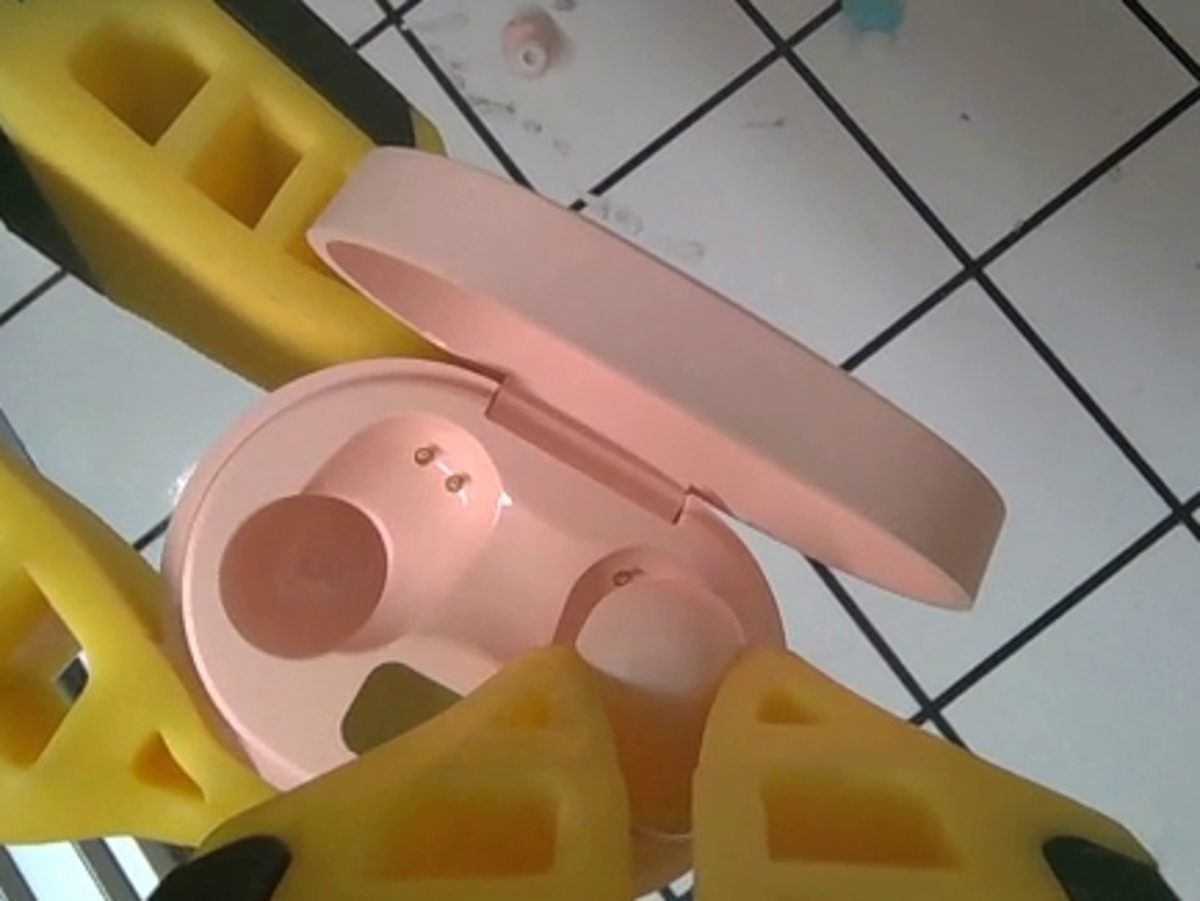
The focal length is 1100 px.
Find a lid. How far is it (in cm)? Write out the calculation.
Position in the image: (590, 330)
Edges: (341, 192), (990, 549)
Span in pixels = √((990 − 341)² + (549 − 192)²) = 741 px
Actual span ≈ 5.8 cm
Distance from the camera = focal length × actual span / span in pixels = 1100 × 5.8 / 741 = 8.6 cm
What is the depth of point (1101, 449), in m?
0.346
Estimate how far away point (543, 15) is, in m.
0.390
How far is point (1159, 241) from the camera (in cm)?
35.4
